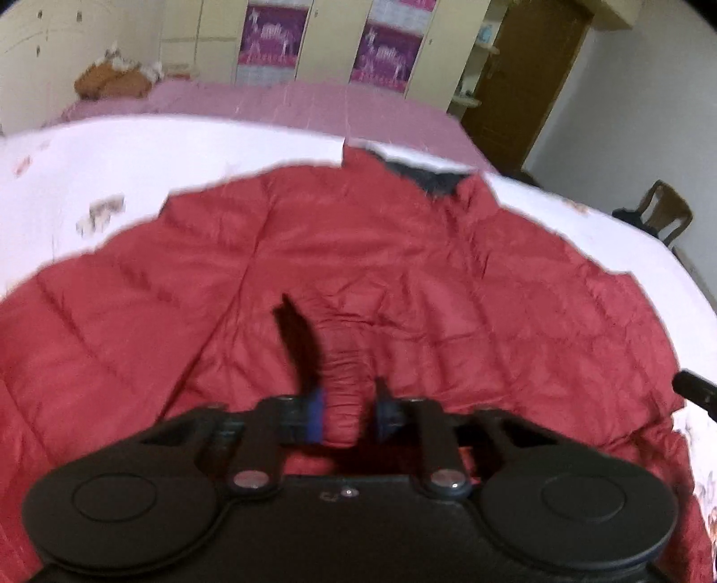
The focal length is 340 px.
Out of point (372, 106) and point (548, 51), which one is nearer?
point (372, 106)

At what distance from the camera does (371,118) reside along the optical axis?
1.278 metres

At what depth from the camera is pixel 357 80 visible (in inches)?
71.72

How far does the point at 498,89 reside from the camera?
2.129 metres

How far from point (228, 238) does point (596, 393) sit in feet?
0.960

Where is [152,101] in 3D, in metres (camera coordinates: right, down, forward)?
(-0.889, -0.895, 1.060)

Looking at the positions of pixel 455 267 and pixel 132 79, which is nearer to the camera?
pixel 455 267

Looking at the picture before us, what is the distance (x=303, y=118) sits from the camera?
43.65 inches

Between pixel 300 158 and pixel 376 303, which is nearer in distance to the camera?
pixel 376 303

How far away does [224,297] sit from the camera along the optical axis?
6.94 inches

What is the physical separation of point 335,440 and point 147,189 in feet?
0.790

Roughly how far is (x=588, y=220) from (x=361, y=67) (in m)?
1.917

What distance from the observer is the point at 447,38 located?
1.597 m

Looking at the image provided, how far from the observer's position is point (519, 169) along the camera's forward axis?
272.2 centimetres

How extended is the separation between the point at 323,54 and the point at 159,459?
2273 mm

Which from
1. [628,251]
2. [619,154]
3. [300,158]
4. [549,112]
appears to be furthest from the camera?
[549,112]

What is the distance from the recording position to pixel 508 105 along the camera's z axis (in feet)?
7.315

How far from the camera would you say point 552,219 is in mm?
407

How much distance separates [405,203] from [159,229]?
194 mm

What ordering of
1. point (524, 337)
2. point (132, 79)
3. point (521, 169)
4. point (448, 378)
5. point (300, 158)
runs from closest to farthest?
point (448, 378) < point (524, 337) < point (300, 158) < point (132, 79) < point (521, 169)

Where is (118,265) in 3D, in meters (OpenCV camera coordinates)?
(-0.148, -0.024, 0.169)

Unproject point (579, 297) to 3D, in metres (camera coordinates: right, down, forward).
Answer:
(0.219, -0.007, 0.269)

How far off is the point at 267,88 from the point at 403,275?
5.041 ft
